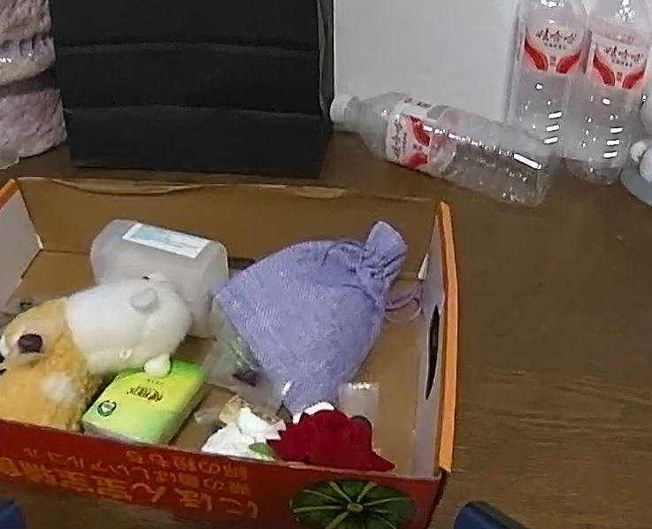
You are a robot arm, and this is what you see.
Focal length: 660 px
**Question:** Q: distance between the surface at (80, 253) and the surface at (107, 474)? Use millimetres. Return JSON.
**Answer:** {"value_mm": 253}

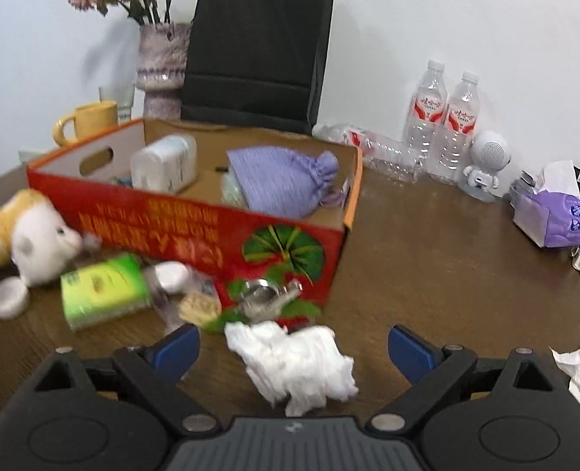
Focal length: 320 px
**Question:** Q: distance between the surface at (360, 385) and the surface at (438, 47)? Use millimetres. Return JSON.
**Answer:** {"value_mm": 605}

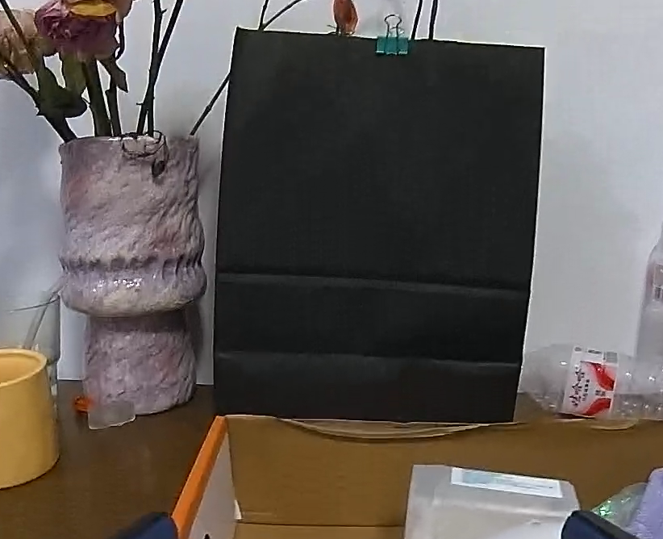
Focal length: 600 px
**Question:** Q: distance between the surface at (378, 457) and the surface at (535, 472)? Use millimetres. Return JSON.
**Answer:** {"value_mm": 99}

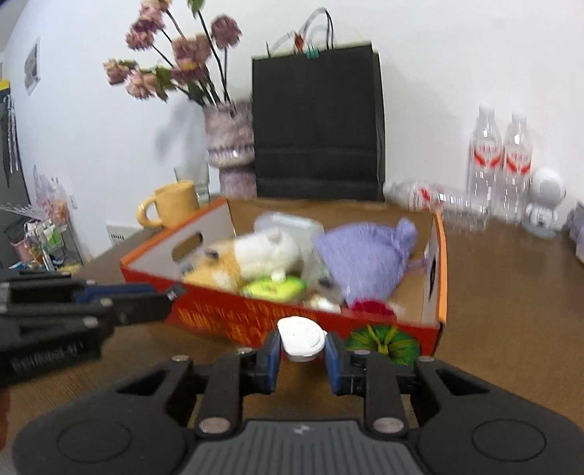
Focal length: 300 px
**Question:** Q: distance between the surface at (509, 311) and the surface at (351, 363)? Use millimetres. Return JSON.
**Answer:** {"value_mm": 285}

